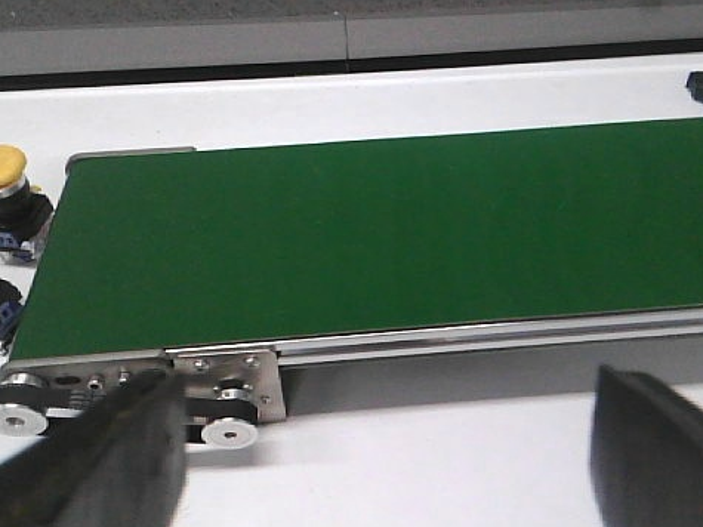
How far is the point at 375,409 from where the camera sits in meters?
0.411

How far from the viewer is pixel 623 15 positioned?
0.600 m

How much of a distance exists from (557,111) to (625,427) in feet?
1.689

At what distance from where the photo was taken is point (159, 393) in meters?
0.105

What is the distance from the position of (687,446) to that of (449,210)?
1.084 feet

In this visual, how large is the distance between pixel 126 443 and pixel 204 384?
28.4 centimetres

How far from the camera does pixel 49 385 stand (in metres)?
0.361

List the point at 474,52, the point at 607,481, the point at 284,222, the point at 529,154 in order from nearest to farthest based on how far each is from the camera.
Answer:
the point at 607,481 → the point at 284,222 → the point at 529,154 → the point at 474,52

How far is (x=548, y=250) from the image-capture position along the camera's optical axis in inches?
15.34

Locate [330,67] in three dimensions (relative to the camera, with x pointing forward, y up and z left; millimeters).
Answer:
(636, 172, 18)

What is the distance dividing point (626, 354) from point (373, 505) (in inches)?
6.89

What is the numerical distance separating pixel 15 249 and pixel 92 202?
88mm

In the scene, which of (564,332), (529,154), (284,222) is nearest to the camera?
(564,332)

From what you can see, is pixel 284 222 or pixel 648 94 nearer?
pixel 284 222

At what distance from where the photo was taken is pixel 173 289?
387 mm

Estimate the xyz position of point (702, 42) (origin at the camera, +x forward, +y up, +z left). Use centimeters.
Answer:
(62.5, 19.5, -30.9)

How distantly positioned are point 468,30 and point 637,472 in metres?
0.560

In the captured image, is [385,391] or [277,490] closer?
[277,490]

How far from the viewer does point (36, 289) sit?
15.40 inches

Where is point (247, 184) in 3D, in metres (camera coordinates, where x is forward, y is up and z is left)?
(0.440, 0.048, 0.062)

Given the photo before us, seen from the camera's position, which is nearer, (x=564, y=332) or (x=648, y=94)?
(x=564, y=332)

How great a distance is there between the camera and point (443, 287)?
1.236 feet

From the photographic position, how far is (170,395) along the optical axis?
0.358 feet
